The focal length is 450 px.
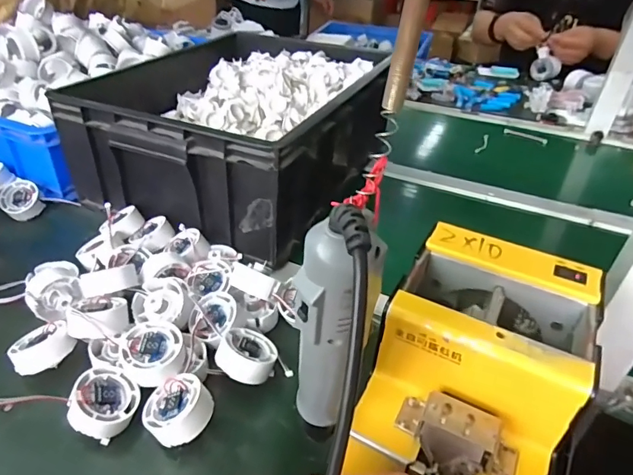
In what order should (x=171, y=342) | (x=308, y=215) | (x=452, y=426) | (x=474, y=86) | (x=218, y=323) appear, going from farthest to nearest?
(x=474, y=86) → (x=308, y=215) → (x=218, y=323) → (x=171, y=342) → (x=452, y=426)

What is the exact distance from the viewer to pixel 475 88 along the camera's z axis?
1.202 m

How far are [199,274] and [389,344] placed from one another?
249mm

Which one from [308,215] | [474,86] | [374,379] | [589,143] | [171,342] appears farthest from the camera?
[474,86]

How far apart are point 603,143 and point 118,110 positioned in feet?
3.013

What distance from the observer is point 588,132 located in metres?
0.961

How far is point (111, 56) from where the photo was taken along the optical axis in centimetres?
72.0

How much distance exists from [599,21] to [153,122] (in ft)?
4.651

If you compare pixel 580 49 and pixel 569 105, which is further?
pixel 580 49

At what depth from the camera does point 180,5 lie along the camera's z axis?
1.713 metres

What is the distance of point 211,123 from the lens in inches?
26.40

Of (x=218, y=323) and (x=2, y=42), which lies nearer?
(x=218, y=323)

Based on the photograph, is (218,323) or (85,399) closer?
(85,399)

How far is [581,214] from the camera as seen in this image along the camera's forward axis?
718 millimetres

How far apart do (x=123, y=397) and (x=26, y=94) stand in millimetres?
537

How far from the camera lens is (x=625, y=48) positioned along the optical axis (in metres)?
0.878

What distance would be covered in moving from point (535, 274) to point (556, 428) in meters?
0.108

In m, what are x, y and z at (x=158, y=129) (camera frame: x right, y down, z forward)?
(-0.185, -0.126, 0.513)

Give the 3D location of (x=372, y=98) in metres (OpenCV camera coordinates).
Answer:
(0.088, -0.223, 0.738)

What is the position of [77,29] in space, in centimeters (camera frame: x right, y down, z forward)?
(-39.3, -34.2, 71.4)

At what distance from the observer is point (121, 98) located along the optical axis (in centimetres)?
69.1

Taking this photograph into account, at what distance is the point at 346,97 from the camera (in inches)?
23.79

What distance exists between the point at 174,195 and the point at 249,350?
28.2cm
